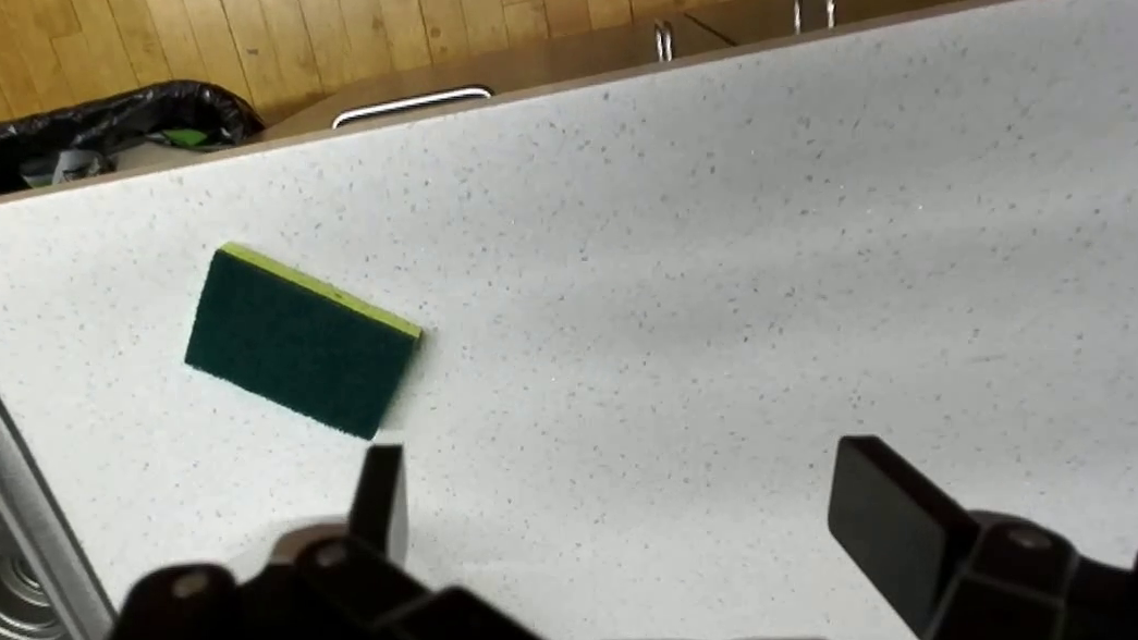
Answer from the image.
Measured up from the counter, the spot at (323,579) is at 296 millimeters.
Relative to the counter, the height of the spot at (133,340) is 0 millimeters.
